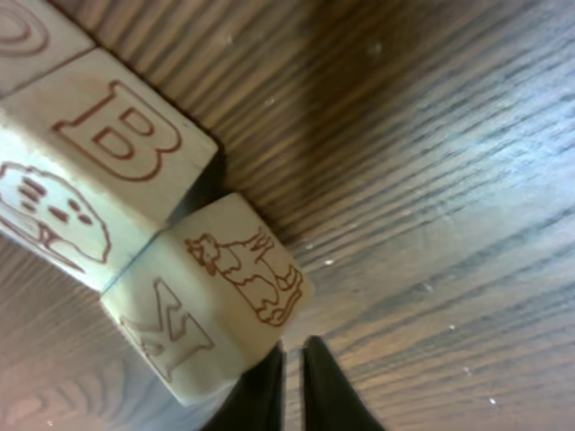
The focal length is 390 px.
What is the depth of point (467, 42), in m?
0.064
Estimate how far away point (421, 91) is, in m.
0.070
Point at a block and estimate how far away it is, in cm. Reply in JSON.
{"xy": [212, 291], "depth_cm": 7.5}
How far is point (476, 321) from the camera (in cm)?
10.6
